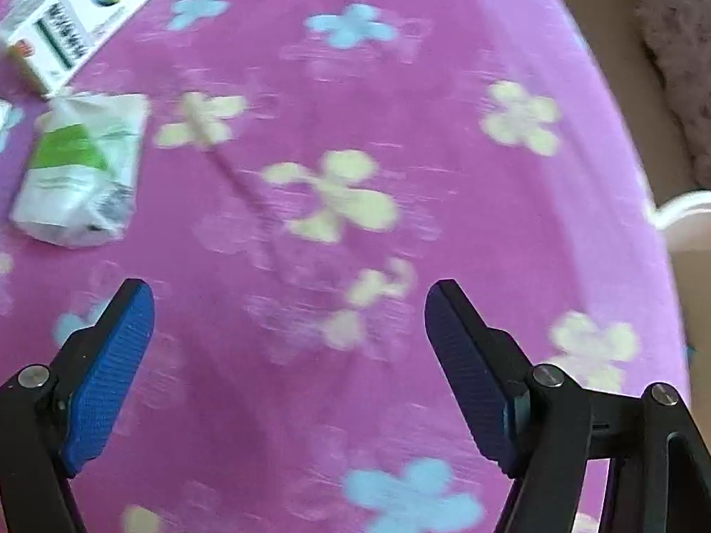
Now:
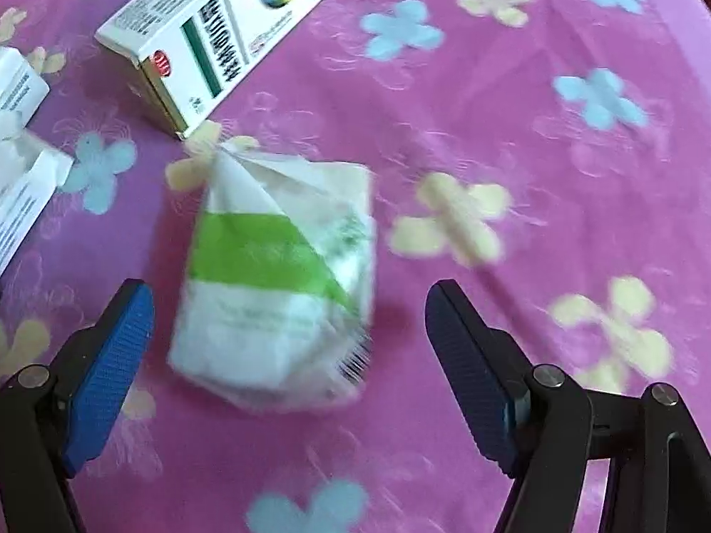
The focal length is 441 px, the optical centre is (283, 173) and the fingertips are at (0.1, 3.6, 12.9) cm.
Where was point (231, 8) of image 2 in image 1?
[72, 9]
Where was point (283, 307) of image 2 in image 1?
[70, 173]
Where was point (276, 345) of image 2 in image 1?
[63, 196]
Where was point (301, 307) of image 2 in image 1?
[80, 173]
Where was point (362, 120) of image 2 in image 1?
[152, 69]
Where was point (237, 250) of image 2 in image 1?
[53, 148]
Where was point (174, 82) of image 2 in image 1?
[36, 60]
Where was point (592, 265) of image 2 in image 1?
[311, 143]
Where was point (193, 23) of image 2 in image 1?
[43, 21]
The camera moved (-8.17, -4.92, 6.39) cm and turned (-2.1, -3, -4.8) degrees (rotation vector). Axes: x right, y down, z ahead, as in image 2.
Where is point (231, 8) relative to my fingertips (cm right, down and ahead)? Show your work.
Same point in image 1: (72, 9)
Lens distortion: too large to triangulate
Depth by eye: about 15.5 cm
Right of the camera: about -1.9 cm
Down from the camera: about -6.1 cm
From the fingertips = (right, down, depth) - fingertips = (-1.9, -6.1, 15.5) - (0.1, 3.6, 12.9) = (-2.0, -9.7, 2.6) cm
Would the fingertips close on that exact spot? no
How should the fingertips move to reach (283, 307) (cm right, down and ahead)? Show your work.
Same point in image 1: (70, 173)
Lens distortion: too large to triangulate
Depth by eye: about 11.5 cm
Right of the camera = (x - centre x) * depth / focal length = (283 - 283) * 11.5 / 441 = 0.0 cm
Down from the camera = (y - centre y) * depth / focal length = (307 - 173) * 11.5 / 441 = 3.5 cm
From the fingertips = (right, down, depth) - fingertips = (0.0, 3.5, 11.5) - (0.1, 3.6, 12.9) = (-0.1, -0.1, -1.4) cm
Would the fingertips close on that exact spot? yes
